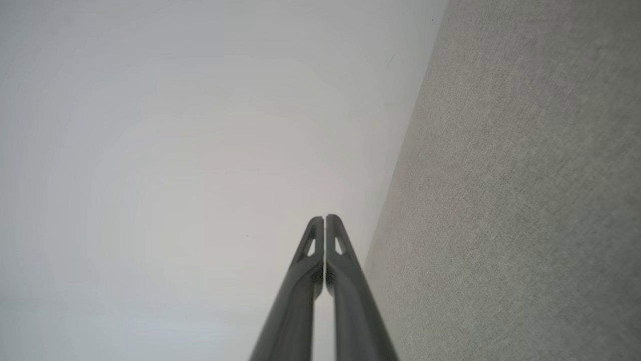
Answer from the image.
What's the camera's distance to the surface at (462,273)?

21.1 centimetres.

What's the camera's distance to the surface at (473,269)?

19.9 centimetres.

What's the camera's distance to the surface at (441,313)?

23.7 centimetres.

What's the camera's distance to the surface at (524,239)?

15.5 centimetres.

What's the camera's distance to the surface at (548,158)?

14.3 centimetres.

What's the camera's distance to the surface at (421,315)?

27.4 centimetres.

